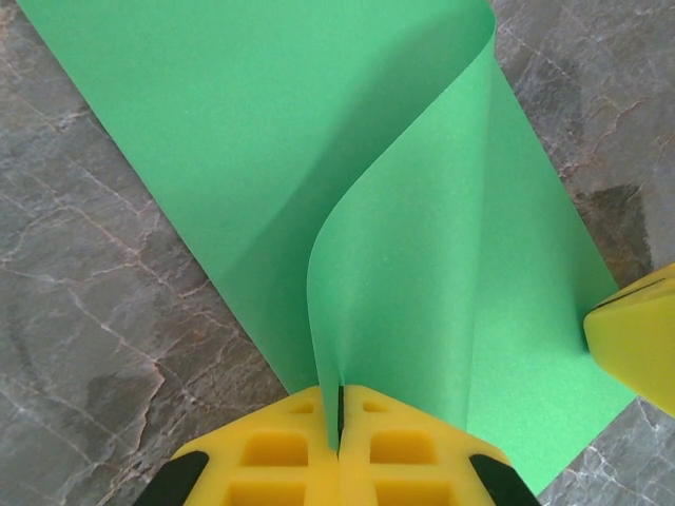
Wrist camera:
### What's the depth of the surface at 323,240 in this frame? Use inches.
3.8

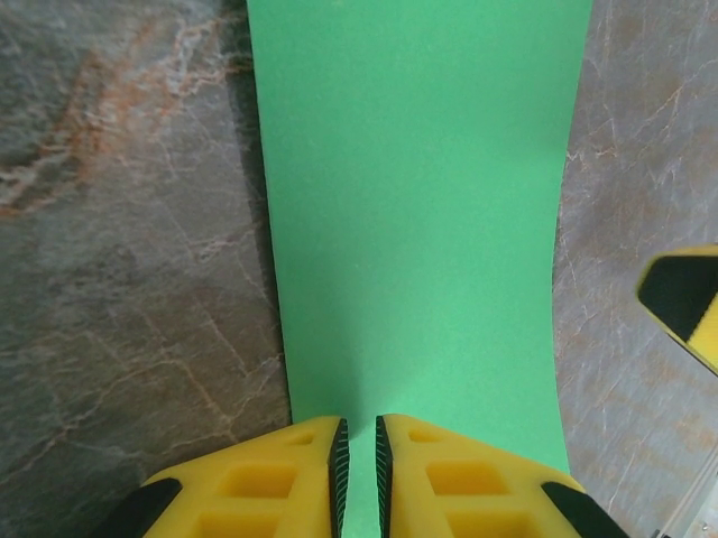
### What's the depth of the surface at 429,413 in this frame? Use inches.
4.4

